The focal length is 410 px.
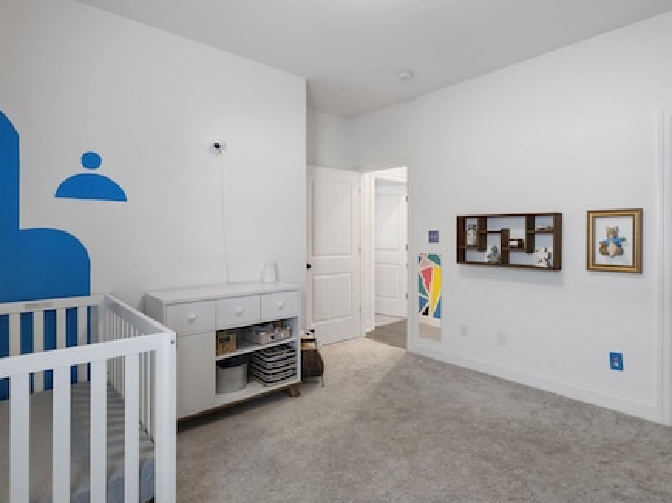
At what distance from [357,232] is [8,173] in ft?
9.70

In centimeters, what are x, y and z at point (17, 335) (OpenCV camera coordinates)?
(-163, 43, 232)

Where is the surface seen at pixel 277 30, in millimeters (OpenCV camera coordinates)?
(-372, -1459, 2654)

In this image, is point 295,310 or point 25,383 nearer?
point 25,383

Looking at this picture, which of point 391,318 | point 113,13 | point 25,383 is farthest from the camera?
point 391,318

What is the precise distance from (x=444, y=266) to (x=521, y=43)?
185cm

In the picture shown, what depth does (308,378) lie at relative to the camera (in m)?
3.25

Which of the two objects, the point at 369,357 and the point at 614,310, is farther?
the point at 369,357

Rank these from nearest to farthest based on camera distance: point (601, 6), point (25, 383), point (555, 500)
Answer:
point (25, 383)
point (555, 500)
point (601, 6)

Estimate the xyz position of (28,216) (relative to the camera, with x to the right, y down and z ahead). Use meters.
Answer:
(-1.64, -0.20, 2.38)

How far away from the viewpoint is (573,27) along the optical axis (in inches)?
93.7

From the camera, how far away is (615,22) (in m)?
2.30

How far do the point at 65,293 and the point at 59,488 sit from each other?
1.42 metres

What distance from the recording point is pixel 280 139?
335cm

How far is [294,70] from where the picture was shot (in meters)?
3.29

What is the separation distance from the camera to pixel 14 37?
7.58 feet

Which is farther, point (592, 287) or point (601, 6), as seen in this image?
point (592, 287)

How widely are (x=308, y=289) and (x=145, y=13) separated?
2.60m

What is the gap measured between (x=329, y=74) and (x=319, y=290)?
2.08 meters

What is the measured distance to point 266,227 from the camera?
333 cm

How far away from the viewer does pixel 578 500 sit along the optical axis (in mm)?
1709

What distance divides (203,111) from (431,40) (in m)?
1.67

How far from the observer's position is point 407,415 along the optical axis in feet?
8.47
